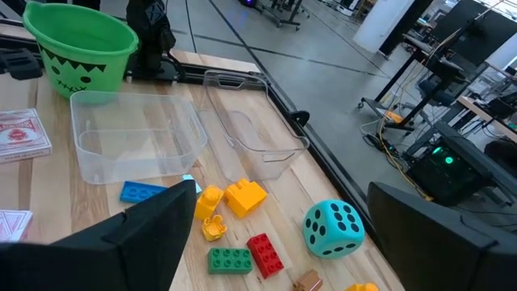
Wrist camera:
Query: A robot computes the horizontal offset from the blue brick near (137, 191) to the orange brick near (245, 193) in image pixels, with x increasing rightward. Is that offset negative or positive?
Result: positive
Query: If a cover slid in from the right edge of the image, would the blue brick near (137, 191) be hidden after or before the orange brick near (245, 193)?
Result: after
